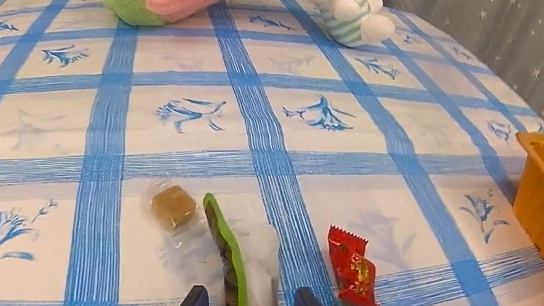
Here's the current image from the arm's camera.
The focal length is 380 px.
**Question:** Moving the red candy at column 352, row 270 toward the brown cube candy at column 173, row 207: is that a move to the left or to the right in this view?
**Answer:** Left.

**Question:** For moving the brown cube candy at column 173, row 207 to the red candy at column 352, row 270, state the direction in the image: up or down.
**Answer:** Down.

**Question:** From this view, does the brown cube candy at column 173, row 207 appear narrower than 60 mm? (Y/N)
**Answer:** Y.

